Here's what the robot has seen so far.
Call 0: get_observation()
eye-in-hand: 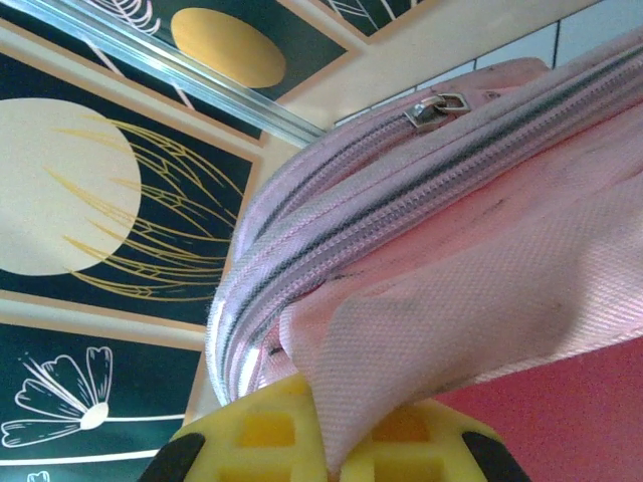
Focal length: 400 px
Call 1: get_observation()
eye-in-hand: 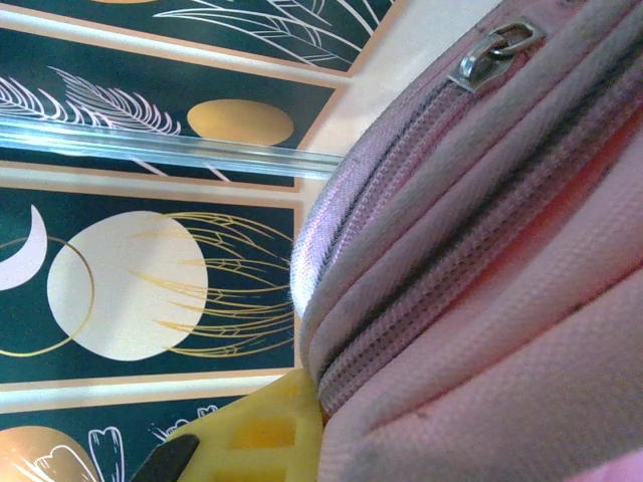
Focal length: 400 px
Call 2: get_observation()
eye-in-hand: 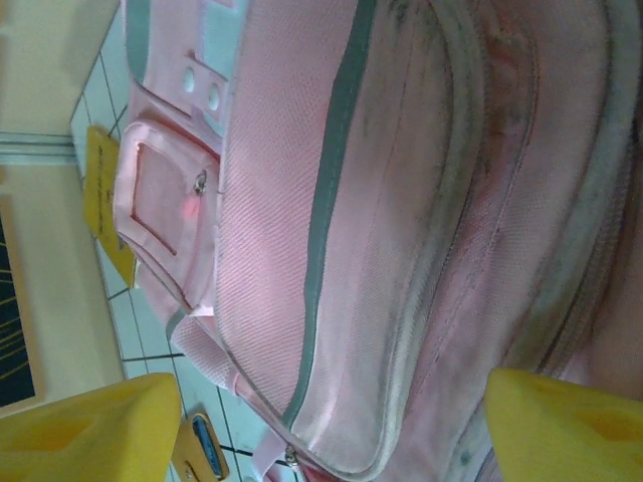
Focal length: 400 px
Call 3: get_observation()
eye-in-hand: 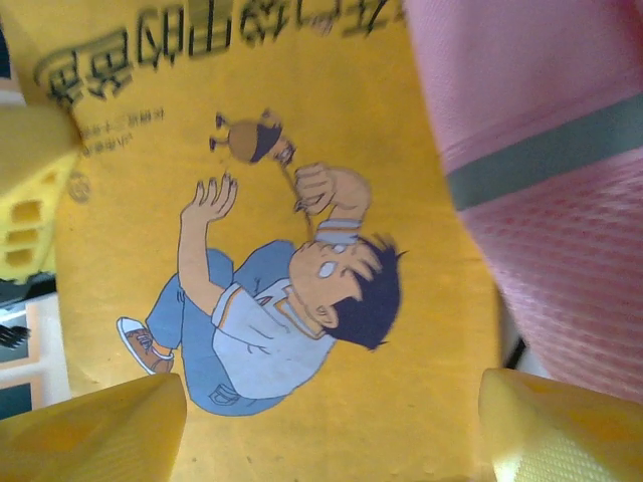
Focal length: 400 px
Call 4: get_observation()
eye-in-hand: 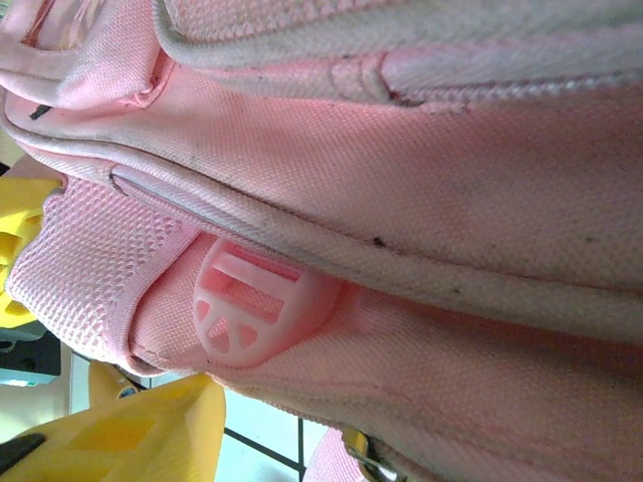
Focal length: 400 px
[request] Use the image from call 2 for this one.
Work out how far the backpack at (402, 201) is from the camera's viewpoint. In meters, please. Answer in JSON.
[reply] {"value_m": 0.111}
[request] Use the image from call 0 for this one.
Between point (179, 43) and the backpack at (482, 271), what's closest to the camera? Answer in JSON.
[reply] {"value": "backpack at (482, 271)"}
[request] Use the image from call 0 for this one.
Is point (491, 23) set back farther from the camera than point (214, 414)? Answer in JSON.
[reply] {"value": true}
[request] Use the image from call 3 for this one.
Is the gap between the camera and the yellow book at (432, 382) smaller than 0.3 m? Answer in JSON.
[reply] {"value": true}
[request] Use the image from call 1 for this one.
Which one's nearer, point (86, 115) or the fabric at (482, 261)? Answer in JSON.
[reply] {"value": "fabric at (482, 261)"}
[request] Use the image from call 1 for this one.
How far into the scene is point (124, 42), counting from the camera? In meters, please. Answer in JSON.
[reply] {"value_m": 0.474}
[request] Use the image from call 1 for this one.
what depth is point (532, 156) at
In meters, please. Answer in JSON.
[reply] {"value_m": 0.069}
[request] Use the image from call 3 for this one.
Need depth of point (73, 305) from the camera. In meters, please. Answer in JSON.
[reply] {"value_m": 0.130}
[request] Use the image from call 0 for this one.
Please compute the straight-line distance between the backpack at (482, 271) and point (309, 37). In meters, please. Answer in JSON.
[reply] {"value_m": 0.549}
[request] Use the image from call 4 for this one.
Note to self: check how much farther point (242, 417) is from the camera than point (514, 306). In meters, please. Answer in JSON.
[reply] {"value_m": 0.166}
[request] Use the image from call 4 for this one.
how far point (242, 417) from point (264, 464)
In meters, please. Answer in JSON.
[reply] {"value_m": 0.029}
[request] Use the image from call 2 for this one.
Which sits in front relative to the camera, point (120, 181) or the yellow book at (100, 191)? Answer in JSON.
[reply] {"value": "point (120, 181)"}
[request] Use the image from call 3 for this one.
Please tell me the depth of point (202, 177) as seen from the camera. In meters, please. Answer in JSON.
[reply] {"value_m": 0.122}
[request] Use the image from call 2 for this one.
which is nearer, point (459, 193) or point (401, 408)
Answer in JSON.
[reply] {"value": "point (459, 193)"}
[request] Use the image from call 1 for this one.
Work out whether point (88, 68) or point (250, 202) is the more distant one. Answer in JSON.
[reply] {"value": "point (250, 202)"}
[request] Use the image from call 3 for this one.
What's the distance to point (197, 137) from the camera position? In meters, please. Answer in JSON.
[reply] {"value_m": 0.121}
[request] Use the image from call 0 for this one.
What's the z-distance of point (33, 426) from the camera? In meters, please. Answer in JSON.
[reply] {"value_m": 0.543}
